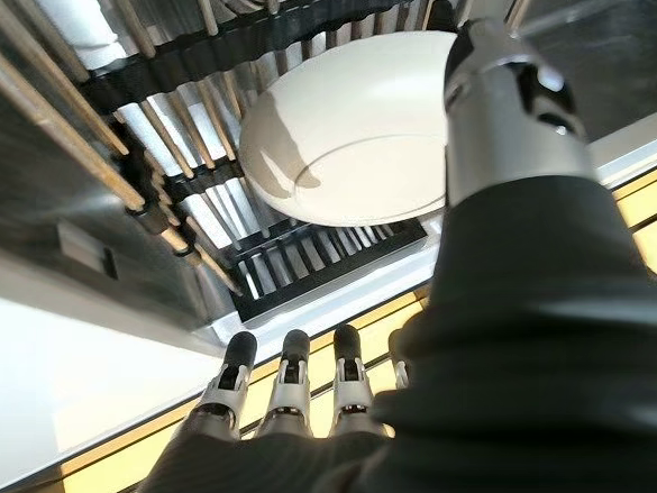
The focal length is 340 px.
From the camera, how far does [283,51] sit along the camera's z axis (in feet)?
0.661

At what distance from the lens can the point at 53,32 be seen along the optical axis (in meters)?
0.148

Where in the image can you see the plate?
(346, 139)

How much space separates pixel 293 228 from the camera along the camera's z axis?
0.390 meters

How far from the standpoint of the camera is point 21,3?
13.6 cm

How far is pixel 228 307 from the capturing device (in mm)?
371

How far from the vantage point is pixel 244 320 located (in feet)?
1.181
